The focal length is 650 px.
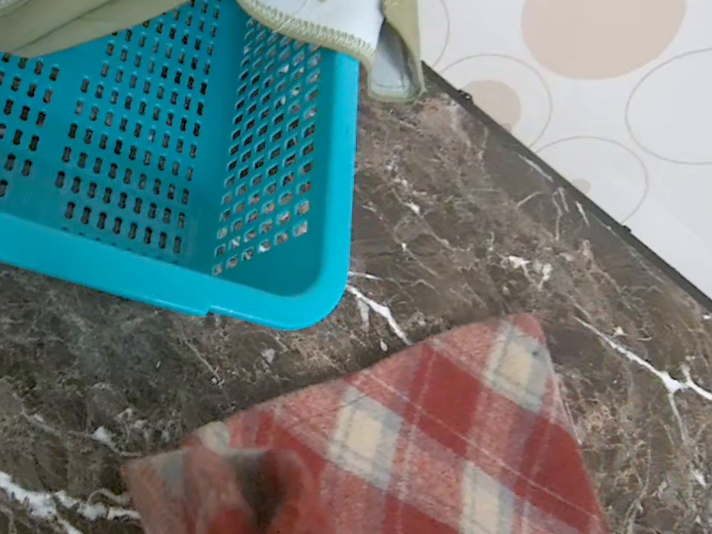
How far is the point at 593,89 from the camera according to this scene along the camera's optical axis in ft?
1.86

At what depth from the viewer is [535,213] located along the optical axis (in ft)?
1.83

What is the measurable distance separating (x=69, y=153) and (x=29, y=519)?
0.588 ft

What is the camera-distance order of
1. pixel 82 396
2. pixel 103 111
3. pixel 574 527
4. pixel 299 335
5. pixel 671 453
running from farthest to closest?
1. pixel 671 453
2. pixel 574 527
3. pixel 299 335
4. pixel 103 111
5. pixel 82 396

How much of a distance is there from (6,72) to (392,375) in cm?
28.3

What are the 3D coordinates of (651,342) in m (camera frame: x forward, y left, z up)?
(0.586, -0.228, -0.055)

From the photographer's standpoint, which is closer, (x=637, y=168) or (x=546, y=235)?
(x=546, y=235)

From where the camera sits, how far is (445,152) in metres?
0.52

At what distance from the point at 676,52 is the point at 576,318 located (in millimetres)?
196

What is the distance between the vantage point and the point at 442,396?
435mm

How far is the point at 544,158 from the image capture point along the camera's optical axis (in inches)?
24.58

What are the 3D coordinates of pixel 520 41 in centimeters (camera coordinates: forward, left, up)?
(54.7, -12.4, 16.8)

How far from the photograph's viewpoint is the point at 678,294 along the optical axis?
631 mm

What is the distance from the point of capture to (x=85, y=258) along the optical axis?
226mm

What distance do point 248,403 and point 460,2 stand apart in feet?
1.14

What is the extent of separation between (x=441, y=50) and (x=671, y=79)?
0.558ft

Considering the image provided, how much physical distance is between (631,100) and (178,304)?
1.470 ft

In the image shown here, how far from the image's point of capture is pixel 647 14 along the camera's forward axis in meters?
0.51

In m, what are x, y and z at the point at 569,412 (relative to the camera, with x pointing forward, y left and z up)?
(0.504, -0.143, -0.095)

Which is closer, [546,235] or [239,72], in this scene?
[239,72]

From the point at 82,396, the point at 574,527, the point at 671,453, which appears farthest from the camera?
the point at 671,453

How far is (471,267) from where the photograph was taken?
0.50 metres

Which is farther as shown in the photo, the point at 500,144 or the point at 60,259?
the point at 500,144
